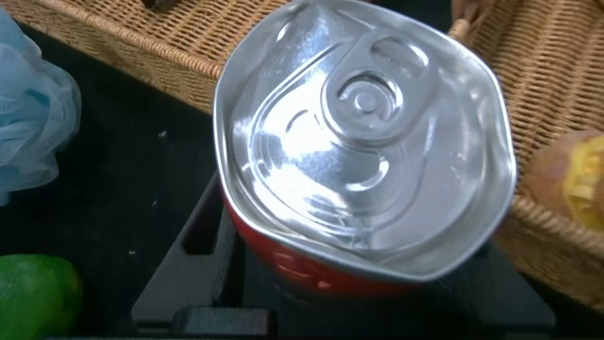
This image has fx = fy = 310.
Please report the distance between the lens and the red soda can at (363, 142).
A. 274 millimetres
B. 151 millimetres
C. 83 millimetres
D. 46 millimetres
C.
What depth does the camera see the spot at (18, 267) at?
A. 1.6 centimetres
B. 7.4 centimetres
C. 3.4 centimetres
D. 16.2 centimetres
D.
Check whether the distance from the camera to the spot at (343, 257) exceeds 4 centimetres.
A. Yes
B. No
A.
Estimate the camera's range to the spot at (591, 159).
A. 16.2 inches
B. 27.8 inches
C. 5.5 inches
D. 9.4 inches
C.
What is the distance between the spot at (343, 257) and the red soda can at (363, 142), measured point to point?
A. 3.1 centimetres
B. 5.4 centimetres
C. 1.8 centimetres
A.
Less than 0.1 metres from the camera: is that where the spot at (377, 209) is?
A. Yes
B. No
A.
